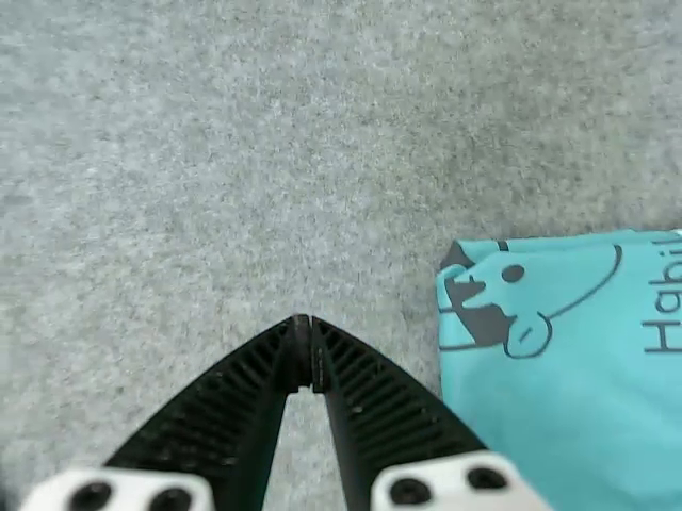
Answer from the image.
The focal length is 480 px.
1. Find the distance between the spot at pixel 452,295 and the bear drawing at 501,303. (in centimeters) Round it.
2 cm
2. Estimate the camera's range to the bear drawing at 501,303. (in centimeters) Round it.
23 cm
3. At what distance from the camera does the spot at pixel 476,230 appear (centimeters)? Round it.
25 cm
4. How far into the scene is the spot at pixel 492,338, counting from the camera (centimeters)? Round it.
23 cm
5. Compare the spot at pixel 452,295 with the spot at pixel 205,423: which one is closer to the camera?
The spot at pixel 205,423
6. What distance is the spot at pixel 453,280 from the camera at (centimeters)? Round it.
24 cm
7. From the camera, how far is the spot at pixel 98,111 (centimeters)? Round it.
25 cm
